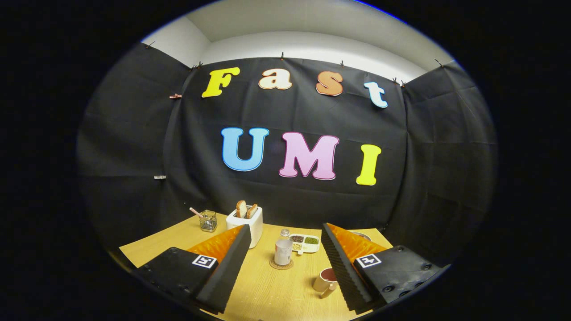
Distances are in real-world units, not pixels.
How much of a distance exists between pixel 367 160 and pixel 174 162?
4.610ft

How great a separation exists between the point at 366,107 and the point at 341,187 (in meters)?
0.712

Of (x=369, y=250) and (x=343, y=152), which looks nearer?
(x=369, y=250)

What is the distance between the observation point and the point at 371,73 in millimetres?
926

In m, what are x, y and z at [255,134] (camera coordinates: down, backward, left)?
(-0.224, -0.871, 0.212)

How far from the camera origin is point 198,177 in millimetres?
859

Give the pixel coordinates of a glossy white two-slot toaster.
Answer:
[255, 229]

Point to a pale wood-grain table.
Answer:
[267, 290]

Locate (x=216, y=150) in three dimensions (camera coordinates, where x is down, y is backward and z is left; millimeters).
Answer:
(-116, -866, 476)

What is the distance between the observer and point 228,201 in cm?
86.6

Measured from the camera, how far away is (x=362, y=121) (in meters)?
0.909

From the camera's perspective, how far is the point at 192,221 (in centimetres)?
66.0

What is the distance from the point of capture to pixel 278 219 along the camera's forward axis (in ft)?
2.888

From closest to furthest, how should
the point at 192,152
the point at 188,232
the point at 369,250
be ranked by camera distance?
the point at 369,250 → the point at 188,232 → the point at 192,152

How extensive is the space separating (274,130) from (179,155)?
73.4cm

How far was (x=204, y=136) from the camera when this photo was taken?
0.862 metres

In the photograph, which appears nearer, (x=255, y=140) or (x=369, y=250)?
(x=369, y=250)

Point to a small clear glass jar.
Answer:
[208,220]

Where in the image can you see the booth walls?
(134, 133)

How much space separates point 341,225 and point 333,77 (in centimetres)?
127.2

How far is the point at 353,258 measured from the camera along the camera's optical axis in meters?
0.073

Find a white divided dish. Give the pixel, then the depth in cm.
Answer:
(305,243), 59.9 cm

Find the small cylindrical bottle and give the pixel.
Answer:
[283, 250]
